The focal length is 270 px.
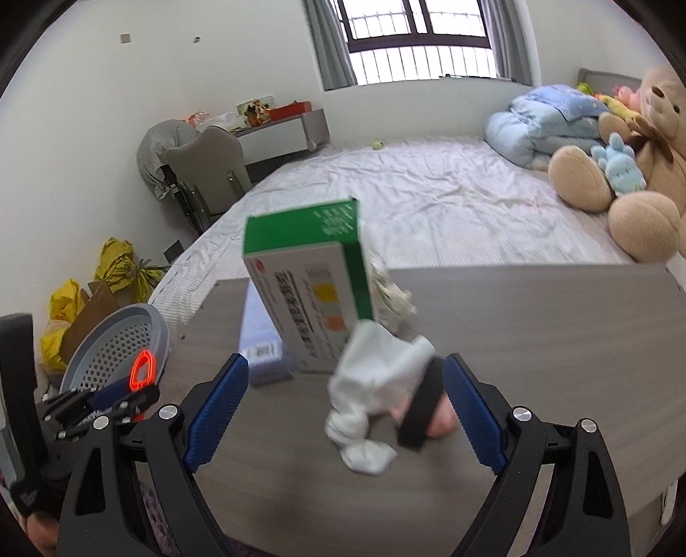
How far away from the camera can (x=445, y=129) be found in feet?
4.54

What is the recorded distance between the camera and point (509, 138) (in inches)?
33.81

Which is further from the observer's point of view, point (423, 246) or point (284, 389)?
point (423, 246)

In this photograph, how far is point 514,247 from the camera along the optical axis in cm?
44.9

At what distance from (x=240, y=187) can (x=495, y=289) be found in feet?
4.15

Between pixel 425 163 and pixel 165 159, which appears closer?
pixel 425 163

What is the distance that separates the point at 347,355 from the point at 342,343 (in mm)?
35

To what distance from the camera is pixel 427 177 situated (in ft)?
2.70

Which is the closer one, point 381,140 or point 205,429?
point 205,429

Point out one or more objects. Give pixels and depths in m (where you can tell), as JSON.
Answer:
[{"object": "green-and-white medicine box", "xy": [310, 282], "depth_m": 0.166}, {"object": "black band", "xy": [421, 405]}]

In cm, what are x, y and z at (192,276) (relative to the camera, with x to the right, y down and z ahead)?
(-39.0, -0.9, 61.0)

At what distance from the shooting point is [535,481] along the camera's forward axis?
0.04 m

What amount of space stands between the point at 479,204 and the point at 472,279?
0.45m

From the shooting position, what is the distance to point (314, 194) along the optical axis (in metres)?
0.87

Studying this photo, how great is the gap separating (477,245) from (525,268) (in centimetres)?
22.2

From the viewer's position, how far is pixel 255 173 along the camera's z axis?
1.44 metres

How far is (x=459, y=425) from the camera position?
161 millimetres

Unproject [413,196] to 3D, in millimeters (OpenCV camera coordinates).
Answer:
(198, -233, 707)
